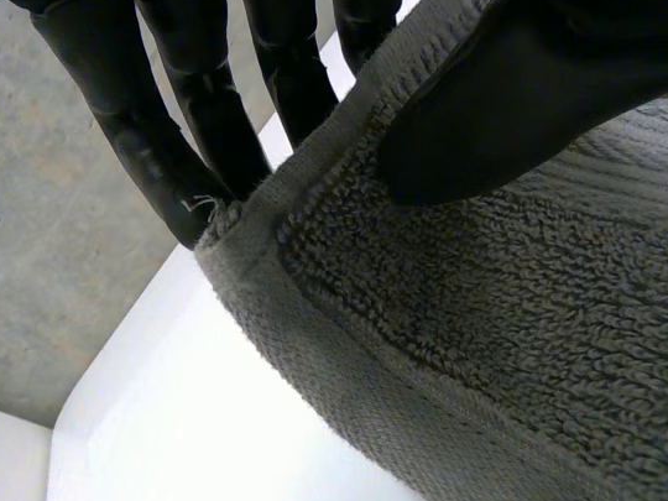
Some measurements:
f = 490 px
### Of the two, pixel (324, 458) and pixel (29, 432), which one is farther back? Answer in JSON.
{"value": "pixel (29, 432)"}

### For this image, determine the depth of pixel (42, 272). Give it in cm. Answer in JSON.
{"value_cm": 53.3}

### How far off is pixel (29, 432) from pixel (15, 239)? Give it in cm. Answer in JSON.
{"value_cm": 20.8}

